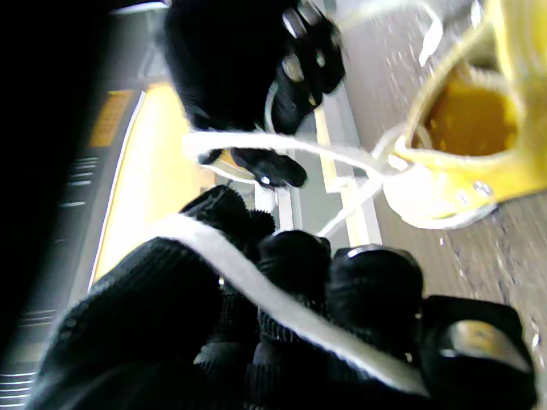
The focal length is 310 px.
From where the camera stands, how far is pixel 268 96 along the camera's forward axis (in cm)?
19.4

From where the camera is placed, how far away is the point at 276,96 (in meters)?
0.193

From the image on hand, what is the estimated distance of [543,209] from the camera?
5.87 inches

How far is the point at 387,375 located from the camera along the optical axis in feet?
0.200

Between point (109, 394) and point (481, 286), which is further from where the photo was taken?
point (481, 286)

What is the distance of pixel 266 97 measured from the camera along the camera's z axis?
19.4 cm

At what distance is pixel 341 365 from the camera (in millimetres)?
66

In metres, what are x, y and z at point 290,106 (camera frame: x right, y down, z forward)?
(0.011, -0.059, 0.192)

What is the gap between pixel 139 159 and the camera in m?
0.620

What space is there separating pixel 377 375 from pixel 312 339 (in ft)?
0.053

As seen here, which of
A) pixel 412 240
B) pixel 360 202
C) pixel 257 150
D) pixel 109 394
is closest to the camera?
pixel 109 394

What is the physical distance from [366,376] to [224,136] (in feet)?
0.510

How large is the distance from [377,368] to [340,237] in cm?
47.6

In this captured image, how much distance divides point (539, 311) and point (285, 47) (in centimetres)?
20.5

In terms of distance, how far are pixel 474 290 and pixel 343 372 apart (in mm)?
198

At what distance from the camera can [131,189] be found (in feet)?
1.926

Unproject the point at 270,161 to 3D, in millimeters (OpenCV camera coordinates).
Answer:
(-1, -26, 194)

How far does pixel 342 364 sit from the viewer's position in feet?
0.217

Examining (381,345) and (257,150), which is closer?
(381,345)

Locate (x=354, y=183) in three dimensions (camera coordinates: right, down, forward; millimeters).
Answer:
(152, -40, 573)

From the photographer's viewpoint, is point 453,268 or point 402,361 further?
point 453,268

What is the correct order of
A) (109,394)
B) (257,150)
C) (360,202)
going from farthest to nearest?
1. (360,202)
2. (257,150)
3. (109,394)

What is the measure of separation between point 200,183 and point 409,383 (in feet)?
1.857
